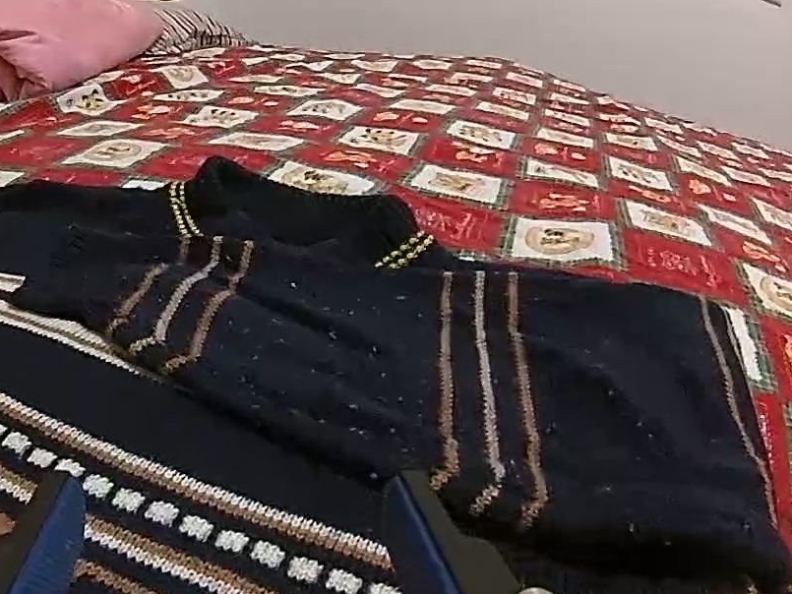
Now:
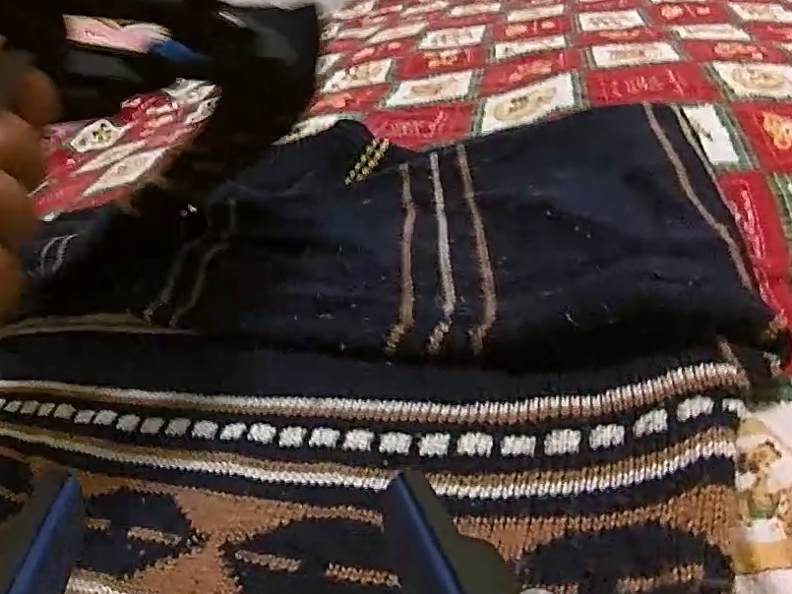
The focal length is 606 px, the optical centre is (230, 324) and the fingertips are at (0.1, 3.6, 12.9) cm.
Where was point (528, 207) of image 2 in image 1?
[582, 376]
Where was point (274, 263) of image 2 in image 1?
[292, 337]
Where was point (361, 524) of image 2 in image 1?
out of view
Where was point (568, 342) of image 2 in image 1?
[615, 547]
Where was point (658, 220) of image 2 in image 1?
[704, 436]
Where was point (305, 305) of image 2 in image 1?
[333, 408]
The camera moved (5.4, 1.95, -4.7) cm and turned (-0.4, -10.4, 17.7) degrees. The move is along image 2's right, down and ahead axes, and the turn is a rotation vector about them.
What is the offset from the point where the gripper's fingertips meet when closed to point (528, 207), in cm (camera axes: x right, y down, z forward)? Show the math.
Same point in image 1: (582, 376)
Lens distortion: too large to triangulate
Estimated depth ≈ 24.1 cm
Right of the camera ≈ 13.2 cm
Down from the camera ≈ -5.2 cm
Offset = (right, down, depth) − fingertips = (13.2, -5.2, 24.1) − (0.1, 3.6, 12.9) = (13.1, -8.8, 11.2) cm
Between the fingers? no
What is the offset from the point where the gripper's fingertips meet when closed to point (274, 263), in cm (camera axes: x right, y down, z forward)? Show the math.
Same point in image 1: (292, 337)
Lens distortion: small
Corrected for the turn = (292, 337) rotated by (0.4, 10.4, -17.7) degrees = (405, 296)
Disparity in x = 405 − 274 = 131 px
Pixels from centre = 405 − 230 = 175 px
Depth = (focal length × move right − pixels from centre × move ahead) / disparity = (606 × 5.4 − 175 × (-4.7)) / 131 = (3272.4 − (-822.5)) / 131 = 4094.9 / 131 = 31.3 cm
Right of the camera = (x − centre x) × depth / focal length = (274 − 230) × 31.3 / 606 = 2.3 cm
Down from the camera = (y − centre y) × depth / focal length = (263 − 324) × 31.3 / 606 = -3.2 cm
Offset = (right, down, depth) − fingertips = (2.3, -3.2, 31.3) − (0.1, 3.6, 12.9) = (2.2, -6.8, 18.4) cm
Between the fingers? no
